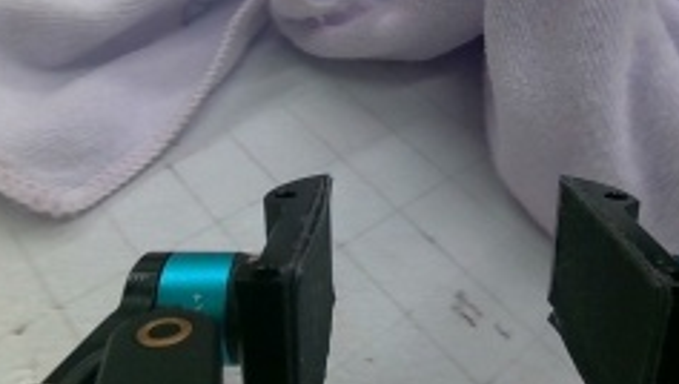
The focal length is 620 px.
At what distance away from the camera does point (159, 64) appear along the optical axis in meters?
0.195

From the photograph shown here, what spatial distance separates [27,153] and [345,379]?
10.0cm

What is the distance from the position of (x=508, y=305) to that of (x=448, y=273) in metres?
0.016

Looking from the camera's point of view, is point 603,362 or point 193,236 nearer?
point 603,362

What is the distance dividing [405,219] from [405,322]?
0.101 ft

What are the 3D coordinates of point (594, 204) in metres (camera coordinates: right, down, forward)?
(0.038, 0.002, 0.089)

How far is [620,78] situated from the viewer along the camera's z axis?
0.466 feet

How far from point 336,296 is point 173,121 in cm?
7.2

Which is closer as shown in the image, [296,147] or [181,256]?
[181,256]

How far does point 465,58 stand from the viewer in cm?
21.1

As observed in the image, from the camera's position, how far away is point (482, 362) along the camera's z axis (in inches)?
5.30

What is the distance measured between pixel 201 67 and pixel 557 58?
0.107m

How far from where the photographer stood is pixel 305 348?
0.077m

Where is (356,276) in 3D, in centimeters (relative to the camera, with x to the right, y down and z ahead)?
(0.4, 2.0, 14.8)

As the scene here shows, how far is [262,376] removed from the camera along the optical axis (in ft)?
0.245

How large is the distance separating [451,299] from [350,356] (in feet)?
0.093

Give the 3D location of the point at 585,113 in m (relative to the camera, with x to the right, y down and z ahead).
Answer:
(0.057, -0.018, 0.141)

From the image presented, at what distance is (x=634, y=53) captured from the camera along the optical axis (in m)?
0.144

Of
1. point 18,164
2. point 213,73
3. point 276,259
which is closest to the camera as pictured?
point 276,259

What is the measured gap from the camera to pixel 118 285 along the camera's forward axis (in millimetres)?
141

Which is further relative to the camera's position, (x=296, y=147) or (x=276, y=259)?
(x=296, y=147)

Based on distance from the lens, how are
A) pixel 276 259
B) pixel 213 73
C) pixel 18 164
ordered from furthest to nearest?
pixel 213 73 → pixel 18 164 → pixel 276 259

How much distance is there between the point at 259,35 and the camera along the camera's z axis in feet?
0.688
